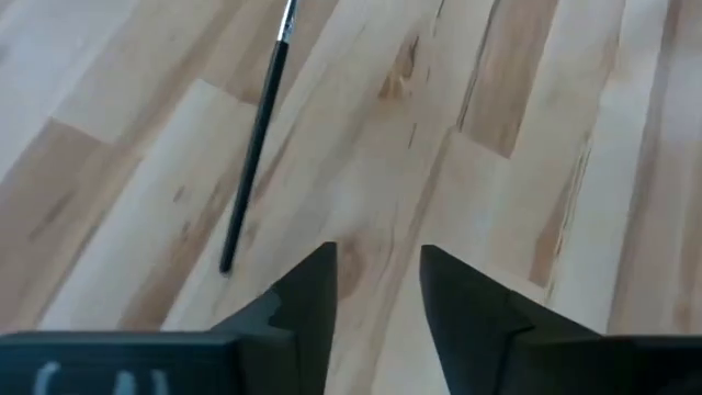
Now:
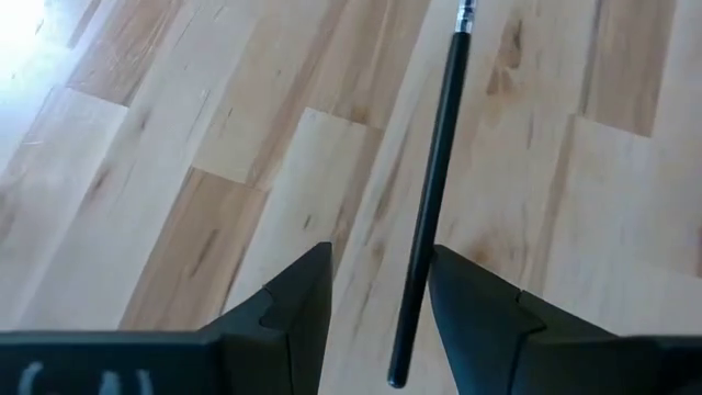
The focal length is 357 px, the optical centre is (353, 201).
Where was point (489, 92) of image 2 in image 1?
[381, 96]
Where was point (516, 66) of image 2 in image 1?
[408, 76]
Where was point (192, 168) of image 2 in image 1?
[52, 119]
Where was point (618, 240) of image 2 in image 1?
[472, 244]
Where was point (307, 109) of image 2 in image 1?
[198, 80]
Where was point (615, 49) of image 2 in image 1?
[493, 79]
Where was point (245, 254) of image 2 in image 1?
[102, 219]
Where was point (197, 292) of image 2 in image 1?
[37, 256]
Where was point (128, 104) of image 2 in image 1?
out of view
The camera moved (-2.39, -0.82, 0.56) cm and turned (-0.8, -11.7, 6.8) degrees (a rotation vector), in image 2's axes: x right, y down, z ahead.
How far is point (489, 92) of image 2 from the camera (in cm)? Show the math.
Same point in image 1: (381, 96)
Lens distortion: small
Without the rotation = (381, 96) rotated by (0.8, 11.7, -6.8) degrees = (443, 80)
Shift in x = 443 - 489 = -46 px
Pixels from centre = 443 - 353 = 90 px
Depth = (focal length * move right - pixels from centre * move ahead) / shift = (357 * (-2.39) - 90 * 0.56) / (-46) = (-853.23 - 50.4) / (-46) = -903.63 / (-46) = 19.6 cm
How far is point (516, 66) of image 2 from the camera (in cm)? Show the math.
Same point in image 1: (408, 76)
Lens distortion: small
Without the rotation = (408, 76) rotated by (0.8, 11.7, -6.8) degrees = (470, 53)
Shift in x = 470 - 516 = -46 px
Pixels from centre = 470 - 353 = 117 px
Depth = (focal length * move right - pixels from centre * move ahead) / shift = (357 * (-2.39) - 117 * 0.56) / (-46) = (-853.23 - 65.52) / (-46) = -918.75 / (-46) = 20.0 cm
